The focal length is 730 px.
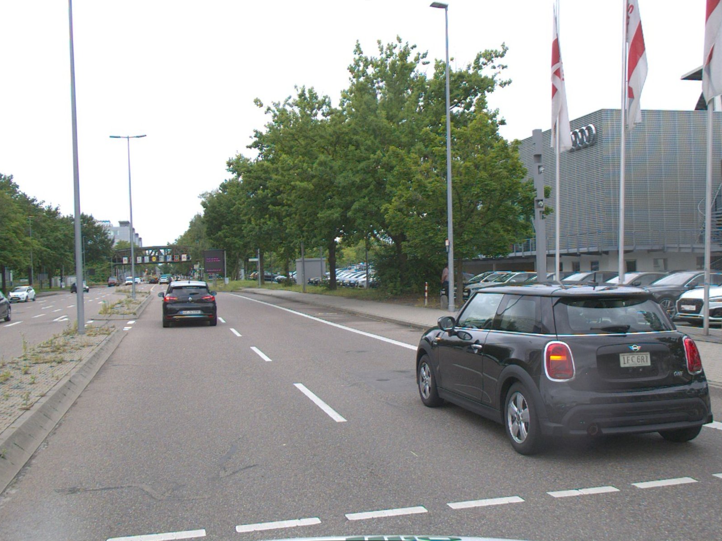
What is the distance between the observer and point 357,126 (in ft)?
117

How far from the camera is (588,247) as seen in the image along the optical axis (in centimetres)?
4958

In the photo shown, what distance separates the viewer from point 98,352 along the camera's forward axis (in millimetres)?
14655

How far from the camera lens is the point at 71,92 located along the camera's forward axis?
18928 mm

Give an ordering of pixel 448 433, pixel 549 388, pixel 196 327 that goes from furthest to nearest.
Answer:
pixel 196 327 → pixel 448 433 → pixel 549 388

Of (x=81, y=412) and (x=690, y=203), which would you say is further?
(x=690, y=203)

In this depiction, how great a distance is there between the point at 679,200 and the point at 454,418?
49215mm

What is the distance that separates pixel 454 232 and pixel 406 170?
3.49 meters

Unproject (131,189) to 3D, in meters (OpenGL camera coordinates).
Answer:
(-15.00, 5.10, -47.76)

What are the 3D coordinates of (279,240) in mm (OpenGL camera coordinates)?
(-7431, 2619, -66562)

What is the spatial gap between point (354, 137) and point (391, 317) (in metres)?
14.0

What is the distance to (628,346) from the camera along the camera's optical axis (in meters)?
5.59

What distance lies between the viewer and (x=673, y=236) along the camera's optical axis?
5149 centimetres

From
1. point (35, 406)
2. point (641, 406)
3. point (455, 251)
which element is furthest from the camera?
point (455, 251)

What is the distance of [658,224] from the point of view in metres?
49.7

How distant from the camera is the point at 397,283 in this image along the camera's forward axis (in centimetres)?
3694

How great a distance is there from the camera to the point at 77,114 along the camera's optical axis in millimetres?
18992

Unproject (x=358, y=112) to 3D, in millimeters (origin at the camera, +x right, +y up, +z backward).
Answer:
(-125, 7444, -35912)

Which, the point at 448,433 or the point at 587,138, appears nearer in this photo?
the point at 448,433

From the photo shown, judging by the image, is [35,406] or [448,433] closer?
[448,433]

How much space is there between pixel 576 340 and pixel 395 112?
30.4m

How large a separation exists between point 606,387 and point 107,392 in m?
7.38

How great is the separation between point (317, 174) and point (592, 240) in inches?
1034
